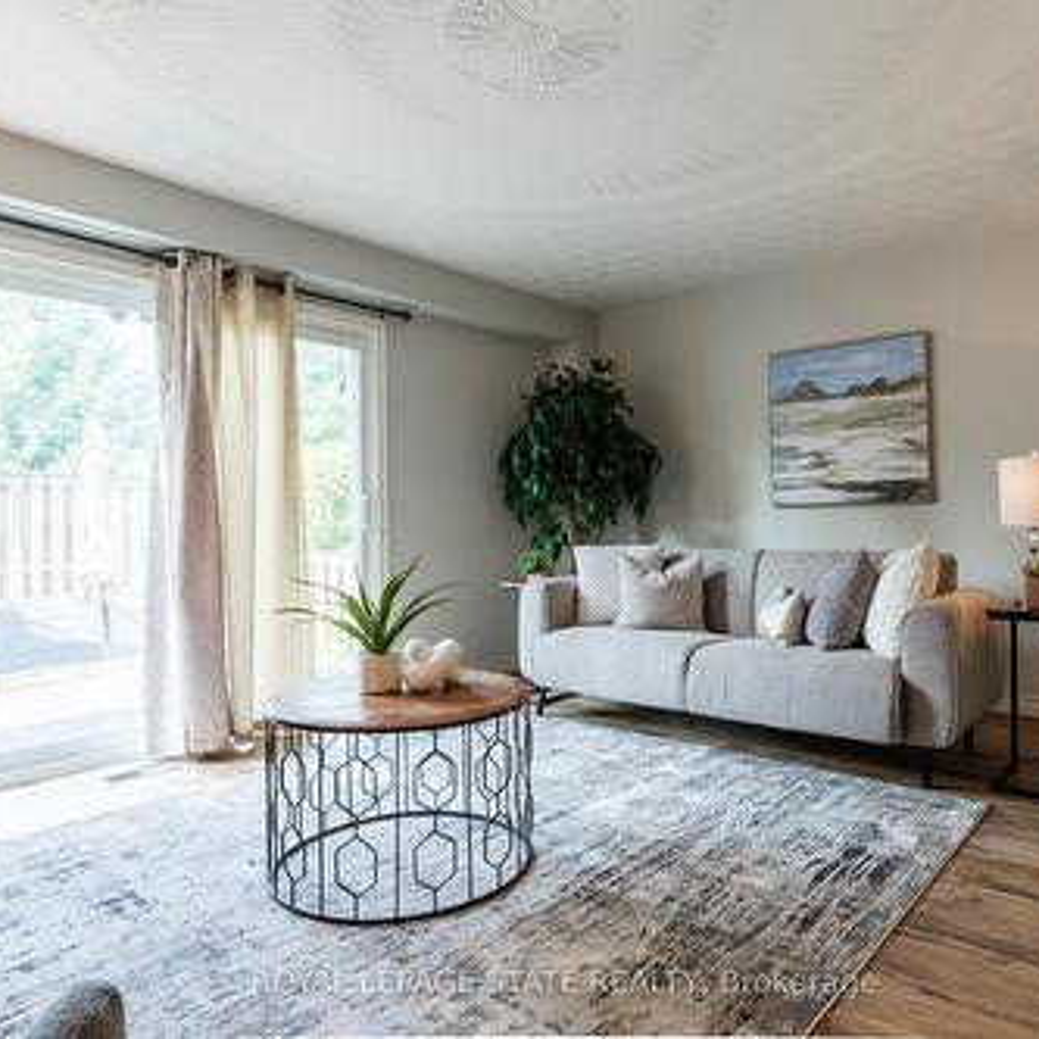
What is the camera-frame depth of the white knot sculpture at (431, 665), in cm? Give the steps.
Opposite edges: (400, 666), (462, 666)
Real size parallel to the image plane ≈ 18.6 cm
Size in the image = 462 − 400 = 62 px
Focal length ≈ 820 px
Depth = focal length × real size / size in the image = 820 × 18.6 / 62 = 246.0 cm
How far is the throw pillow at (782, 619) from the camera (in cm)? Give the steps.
Opposite edges: (787, 585), (787, 646)
Real size parallel to the image plane ≈ 27.0 cm
Size in the image = 646 − 585 = 61 px
Depth = focal length × real size / size in the image = 820 × 27.0 / 61 = 363.0 cm
